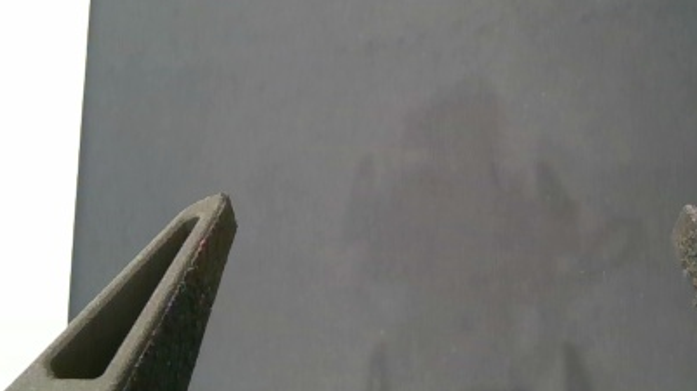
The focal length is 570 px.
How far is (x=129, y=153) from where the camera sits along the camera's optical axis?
40.6 cm

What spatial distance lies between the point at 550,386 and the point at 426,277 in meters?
0.09

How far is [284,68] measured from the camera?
40.0cm

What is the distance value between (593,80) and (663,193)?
0.274ft

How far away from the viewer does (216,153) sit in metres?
0.39

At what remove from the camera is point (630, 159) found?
1.066 feet

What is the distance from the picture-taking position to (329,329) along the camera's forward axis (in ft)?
1.10

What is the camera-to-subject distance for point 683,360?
28.4 centimetres

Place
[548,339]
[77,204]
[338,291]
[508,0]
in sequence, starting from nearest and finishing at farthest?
[548,339]
[338,291]
[508,0]
[77,204]

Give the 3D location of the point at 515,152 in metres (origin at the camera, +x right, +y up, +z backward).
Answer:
(0.104, 0.027, -0.343)

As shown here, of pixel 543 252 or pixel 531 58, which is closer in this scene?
pixel 543 252

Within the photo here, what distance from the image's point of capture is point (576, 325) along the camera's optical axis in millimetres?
303

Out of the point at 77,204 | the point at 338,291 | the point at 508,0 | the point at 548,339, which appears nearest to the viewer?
the point at 548,339

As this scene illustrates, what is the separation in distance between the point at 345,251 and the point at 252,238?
6.1cm

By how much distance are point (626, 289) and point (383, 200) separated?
0.15 m

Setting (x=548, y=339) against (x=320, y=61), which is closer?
(x=548, y=339)

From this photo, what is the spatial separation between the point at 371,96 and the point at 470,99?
6.5 cm

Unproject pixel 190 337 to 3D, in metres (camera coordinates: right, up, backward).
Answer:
(-0.028, -0.025, -0.101)

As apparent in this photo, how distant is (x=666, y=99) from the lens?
0.33 meters

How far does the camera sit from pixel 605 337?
11.70 inches

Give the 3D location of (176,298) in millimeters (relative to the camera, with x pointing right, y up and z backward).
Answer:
(-28, -17, -96)

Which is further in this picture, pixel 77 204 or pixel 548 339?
pixel 77 204

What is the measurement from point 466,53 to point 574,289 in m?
0.17
